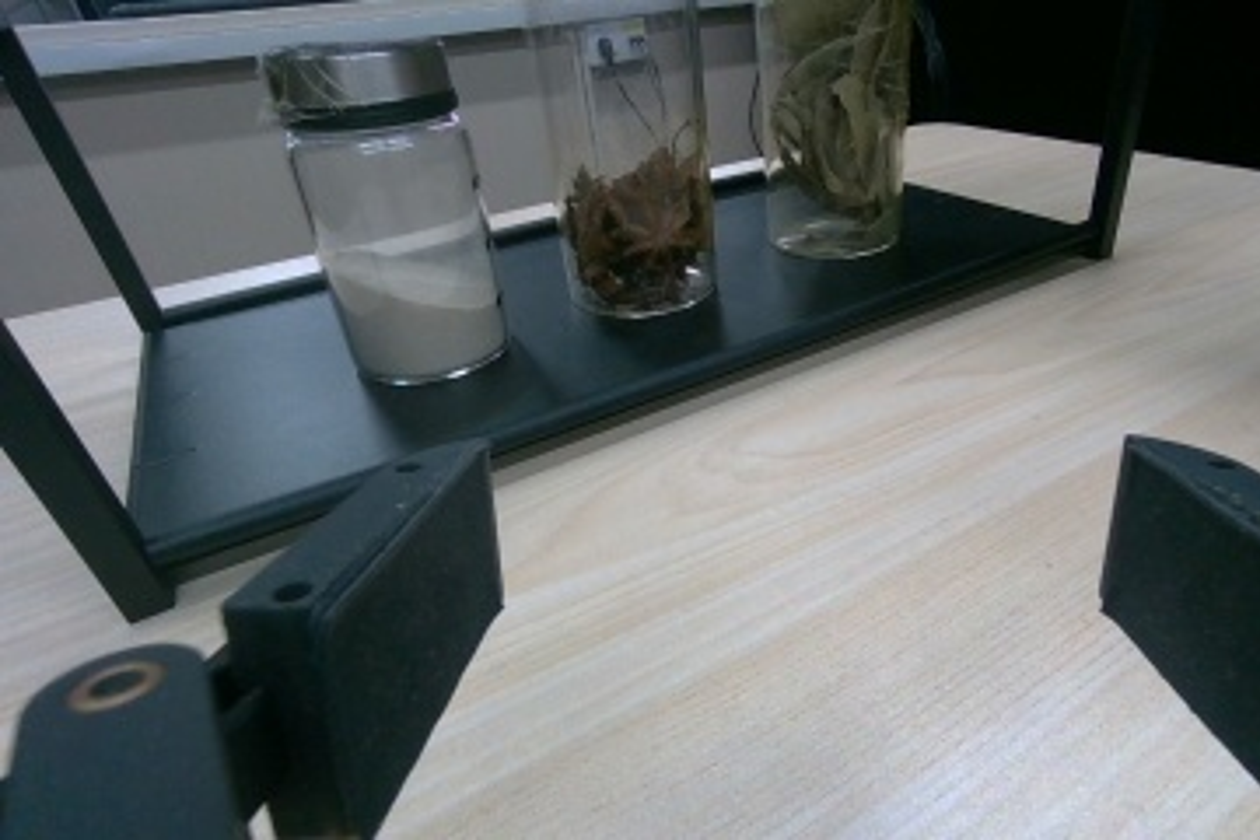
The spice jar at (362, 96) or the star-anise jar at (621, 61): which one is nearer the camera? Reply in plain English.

That's the spice jar.

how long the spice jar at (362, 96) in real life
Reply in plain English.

It's 0.106 metres long.

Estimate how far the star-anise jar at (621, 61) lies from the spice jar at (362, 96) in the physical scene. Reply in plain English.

Best guess: 0.086 metres.

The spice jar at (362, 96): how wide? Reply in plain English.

Roughly 0.054 metres.

